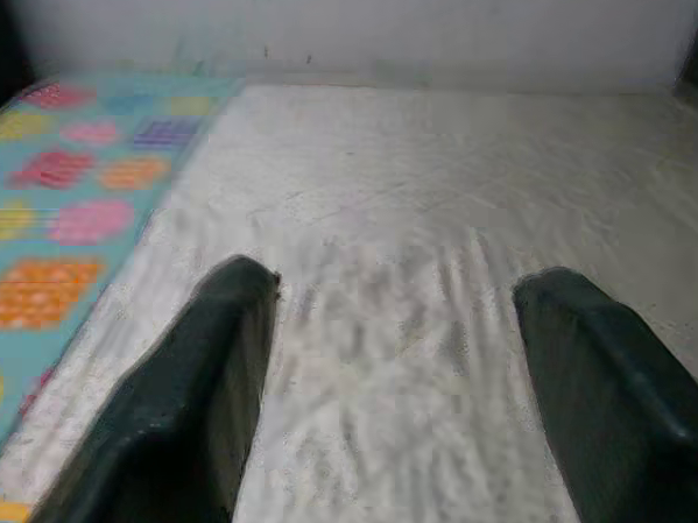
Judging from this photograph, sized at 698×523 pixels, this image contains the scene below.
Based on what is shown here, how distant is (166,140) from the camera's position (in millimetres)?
1050

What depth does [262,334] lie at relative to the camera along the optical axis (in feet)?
0.291

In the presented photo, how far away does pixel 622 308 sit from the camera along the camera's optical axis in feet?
0.245

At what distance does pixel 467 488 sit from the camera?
0.446 meters

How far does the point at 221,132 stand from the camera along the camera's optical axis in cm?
109.8

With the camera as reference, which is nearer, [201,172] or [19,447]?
[19,447]

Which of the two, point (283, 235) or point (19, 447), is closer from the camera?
point (19, 447)

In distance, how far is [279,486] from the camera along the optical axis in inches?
17.68

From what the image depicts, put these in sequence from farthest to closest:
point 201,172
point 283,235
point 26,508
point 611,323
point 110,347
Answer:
point 201,172 → point 283,235 → point 110,347 → point 26,508 → point 611,323

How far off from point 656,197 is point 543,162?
21.8 cm

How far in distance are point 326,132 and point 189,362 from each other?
1084 mm

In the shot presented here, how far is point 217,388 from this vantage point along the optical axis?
63mm

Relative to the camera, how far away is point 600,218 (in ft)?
2.697

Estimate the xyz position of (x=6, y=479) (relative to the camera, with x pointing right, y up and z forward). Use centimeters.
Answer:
(-32.4, -20.6, 45.8)

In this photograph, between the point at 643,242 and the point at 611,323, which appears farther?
the point at 643,242

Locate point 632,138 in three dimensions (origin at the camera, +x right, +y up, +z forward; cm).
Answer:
(65.8, 28.6, 109.3)

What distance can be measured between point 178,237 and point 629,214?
77.4 centimetres

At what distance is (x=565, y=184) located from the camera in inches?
35.97

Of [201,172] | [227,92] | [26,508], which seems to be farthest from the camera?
[227,92]

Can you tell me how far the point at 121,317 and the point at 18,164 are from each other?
548 mm

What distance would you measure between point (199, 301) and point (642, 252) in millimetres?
832

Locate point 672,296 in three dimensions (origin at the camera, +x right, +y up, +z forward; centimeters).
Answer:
(45.9, -5.0, 66.6)

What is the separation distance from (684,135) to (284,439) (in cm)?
115.7
